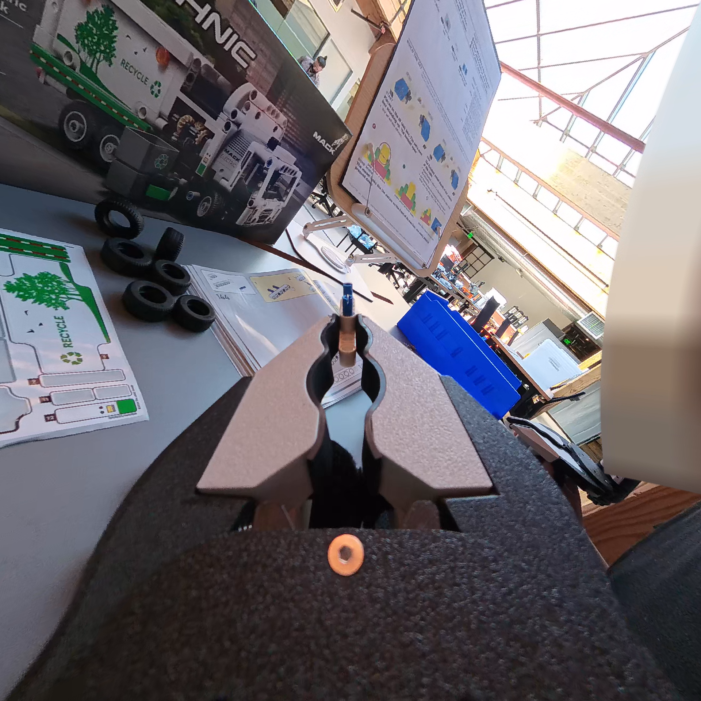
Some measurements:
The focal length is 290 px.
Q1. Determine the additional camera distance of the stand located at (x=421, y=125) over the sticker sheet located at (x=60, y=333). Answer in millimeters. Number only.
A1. 330

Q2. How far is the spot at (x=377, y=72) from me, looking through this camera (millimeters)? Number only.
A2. 412

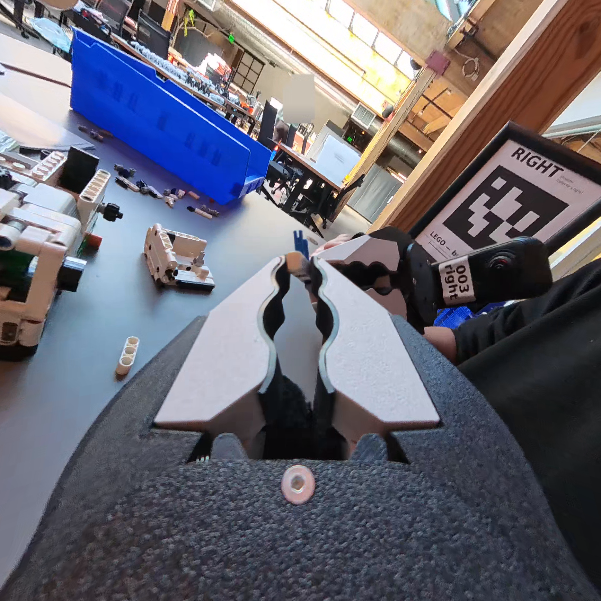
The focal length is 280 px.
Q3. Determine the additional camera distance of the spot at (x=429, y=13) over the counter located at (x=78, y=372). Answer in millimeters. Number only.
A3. 3824

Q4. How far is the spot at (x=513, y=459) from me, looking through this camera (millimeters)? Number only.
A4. 58

